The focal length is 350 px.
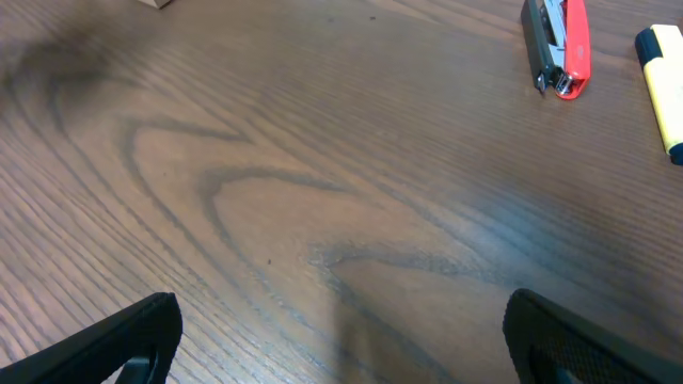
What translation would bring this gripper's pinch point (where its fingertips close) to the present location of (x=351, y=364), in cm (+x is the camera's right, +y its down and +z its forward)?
(0.7, 5.1, 7.6)

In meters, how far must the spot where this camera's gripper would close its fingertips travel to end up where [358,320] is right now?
0.092

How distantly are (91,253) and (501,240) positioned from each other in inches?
9.80

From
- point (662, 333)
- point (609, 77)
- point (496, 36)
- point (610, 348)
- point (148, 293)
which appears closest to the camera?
point (610, 348)

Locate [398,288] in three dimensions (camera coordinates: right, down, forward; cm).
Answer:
(3.2, 5.3, 18.6)

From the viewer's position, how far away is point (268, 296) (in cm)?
19.2

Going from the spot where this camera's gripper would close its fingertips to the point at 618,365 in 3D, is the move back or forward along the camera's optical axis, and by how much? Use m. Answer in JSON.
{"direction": "back", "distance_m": 0.036}

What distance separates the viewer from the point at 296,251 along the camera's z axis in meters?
0.203

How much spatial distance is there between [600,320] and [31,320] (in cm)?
30.8

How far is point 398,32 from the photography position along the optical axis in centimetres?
29.4

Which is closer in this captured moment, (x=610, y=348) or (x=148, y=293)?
(x=610, y=348)

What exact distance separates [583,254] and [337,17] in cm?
26.5

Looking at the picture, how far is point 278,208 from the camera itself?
0.219m

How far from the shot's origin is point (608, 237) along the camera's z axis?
0.189 m

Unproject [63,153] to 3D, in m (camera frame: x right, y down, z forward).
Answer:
(-0.211, -0.029, 0.263)

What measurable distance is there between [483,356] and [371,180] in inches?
4.49

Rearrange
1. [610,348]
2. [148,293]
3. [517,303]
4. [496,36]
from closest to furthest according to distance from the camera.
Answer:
[610,348] → [517,303] → [148,293] → [496,36]

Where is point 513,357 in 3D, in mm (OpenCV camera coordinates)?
(46, 44, 90)

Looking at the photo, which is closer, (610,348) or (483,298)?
(610,348)

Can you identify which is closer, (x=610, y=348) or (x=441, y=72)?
(x=610, y=348)

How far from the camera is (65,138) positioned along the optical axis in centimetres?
27.0

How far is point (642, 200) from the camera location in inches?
7.78

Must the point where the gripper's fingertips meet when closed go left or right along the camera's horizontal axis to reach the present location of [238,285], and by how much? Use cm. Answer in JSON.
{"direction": "left", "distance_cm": 5.7}

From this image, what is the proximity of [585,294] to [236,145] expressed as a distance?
22.9 cm

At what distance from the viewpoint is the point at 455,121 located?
0.240m

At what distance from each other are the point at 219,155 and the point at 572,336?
8.93 inches

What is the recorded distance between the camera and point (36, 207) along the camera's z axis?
24.0cm
